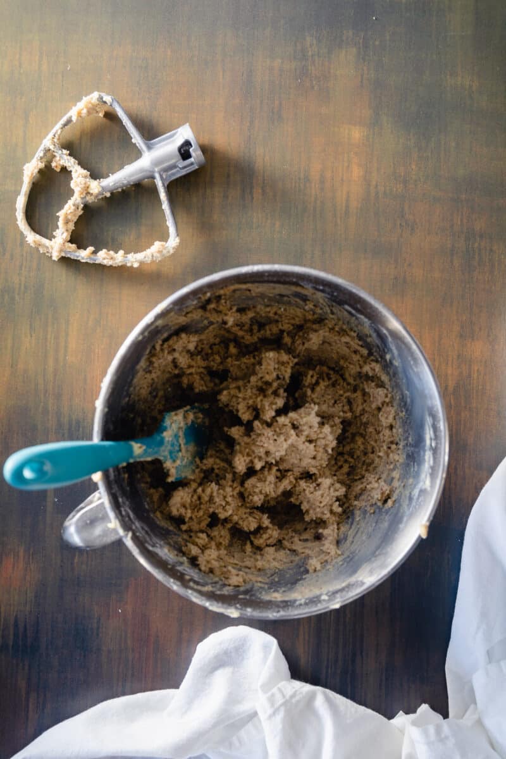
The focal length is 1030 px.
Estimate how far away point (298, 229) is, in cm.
79.6
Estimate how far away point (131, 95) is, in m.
0.80
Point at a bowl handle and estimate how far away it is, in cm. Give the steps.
Location: (90, 524)
Opposite edges: (63, 537), (110, 516)
Span in pixels = √((110 − 63)² + (537 − 516)²) = 51 px
Real span ≈ 3.4 cm
Depth = focal length × real span ÷ span in pixels = 1030 × 3.4 ÷ 51 = 68.7 cm
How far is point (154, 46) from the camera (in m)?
0.80
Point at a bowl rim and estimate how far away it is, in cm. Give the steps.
Location: (245, 278)
Opposite edges: (260, 266), (272, 618)
Span in pixels = √((272 − 260)² + (618 − 266)²) = 352 px
Real span ≈ 22.0 cm
Depth = focal length × real span ÷ span in pixels = 1030 × 22.0 ÷ 352 = 64.4 cm
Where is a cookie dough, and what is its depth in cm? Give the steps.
Location: (271, 433)
Opposite edges: (260, 579), (271, 303)
Span in pixels = √((271 − 260)² + (579 − 303)²) = 276 px
Real span ≈ 19.9 cm
Depth = focal length × real span ÷ span in pixels = 1030 × 19.9 ÷ 276 = 74.3 cm
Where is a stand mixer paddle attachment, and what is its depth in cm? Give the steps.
Location: (92, 190)
Opposite edges: (22, 231), (195, 139)
Span in pixels = √((195 − 22)² + (231 − 139)²) = 196 px
Real span ≈ 14.9 cm
Depth = focal length × real span ÷ span in pixels = 1030 × 14.9 ÷ 196 = 78.3 cm
